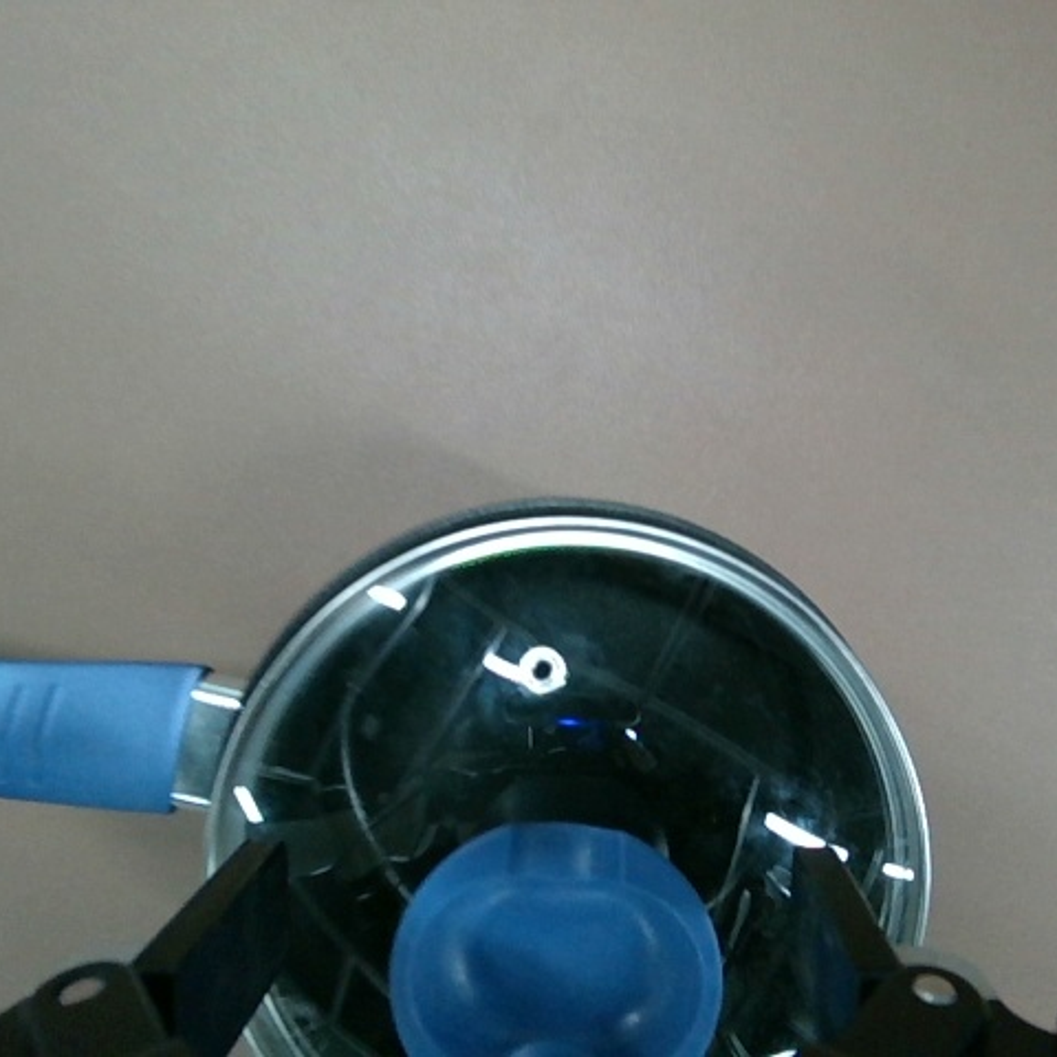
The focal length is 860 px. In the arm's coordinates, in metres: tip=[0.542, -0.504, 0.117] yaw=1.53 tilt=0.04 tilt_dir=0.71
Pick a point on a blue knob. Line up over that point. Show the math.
Blue knob: pixel (558, 959)
Going straight down, the gripper lands at: (543, 860)
Gap right in the image ≈ 0.003 m
Gap up in the image ≈ -0.006 m
Image right, in the arm's axes = (cos(yaw), sin(yaw)) = (cos(1.53), sin(1.53)) = (0.041, 0.999)
Image up, in the arm's axes = (-sin(yaw), cos(yaw)) = (-0.999, 0.041)
Move = gap right × image right + gap up × image up = 0.003 × (0.041, 0.999) + (-0.006) × (-0.999, 0.041) = (0.006, 0.003) m
Goal = tip + move = (0.542, -0.504) + (0.006, 0.003) = (0.548, -0.501) m
Length of the move = √(0.006² + 0.003²) = 0.007 m
Lined up to begin with (within 0.02 m)? 0.007 < 0.02, so yes
